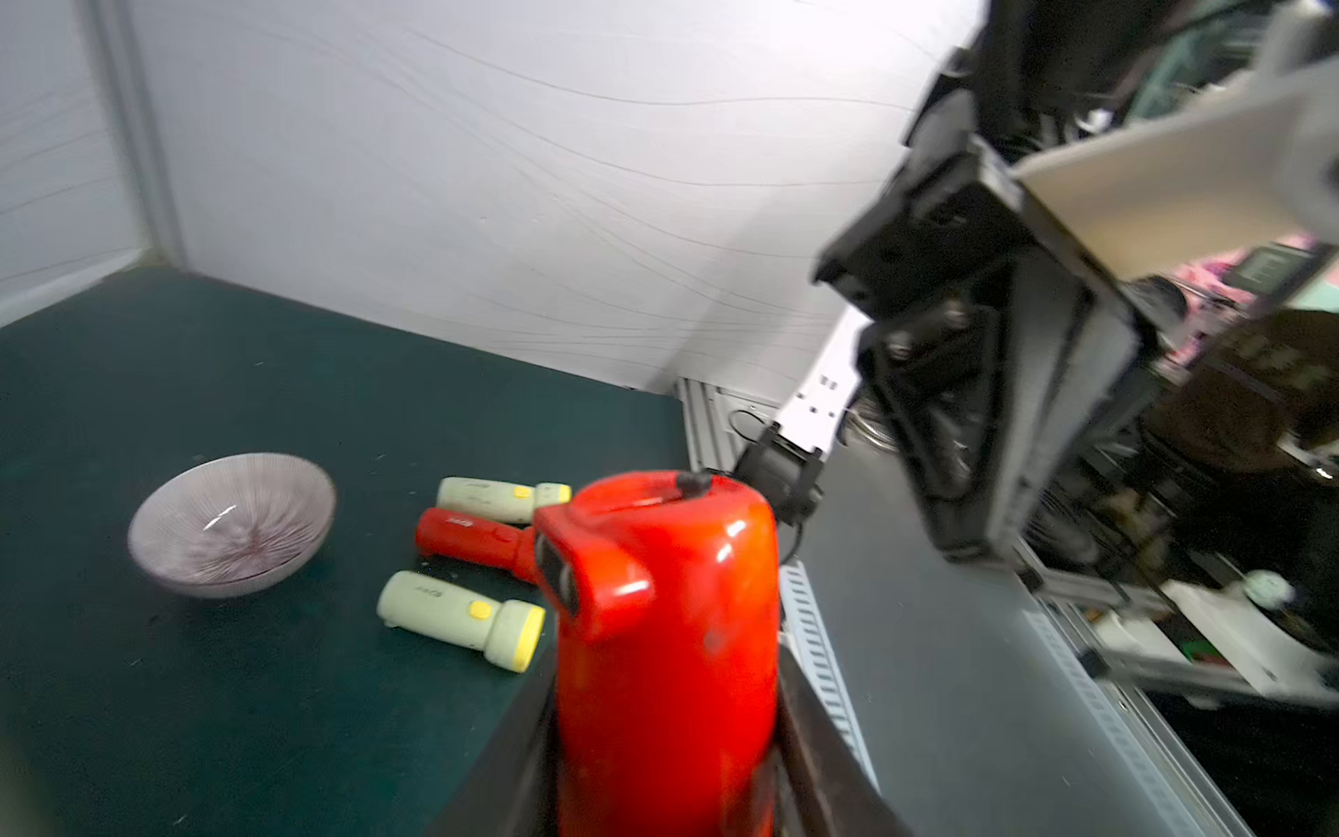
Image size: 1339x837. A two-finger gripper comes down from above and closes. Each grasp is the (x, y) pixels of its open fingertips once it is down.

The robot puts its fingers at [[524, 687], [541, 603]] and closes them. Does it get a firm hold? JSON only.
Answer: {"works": false, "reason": "off_balance"}

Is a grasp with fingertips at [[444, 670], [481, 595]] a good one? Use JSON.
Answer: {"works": true}

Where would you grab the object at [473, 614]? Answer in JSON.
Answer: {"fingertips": [[441, 678], [490, 591]]}

